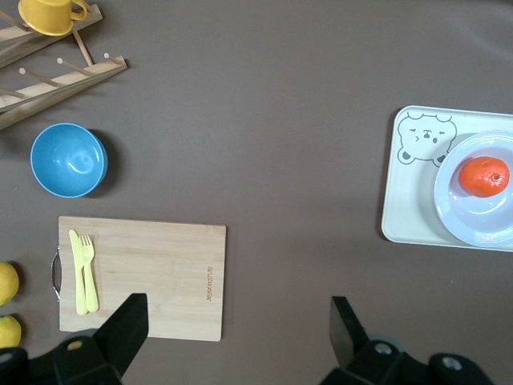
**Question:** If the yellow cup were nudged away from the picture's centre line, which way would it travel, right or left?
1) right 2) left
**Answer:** 2

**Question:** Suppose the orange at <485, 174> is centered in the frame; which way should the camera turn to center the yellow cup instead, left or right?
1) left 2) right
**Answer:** 1

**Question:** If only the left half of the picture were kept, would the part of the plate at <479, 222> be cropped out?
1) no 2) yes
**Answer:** 2

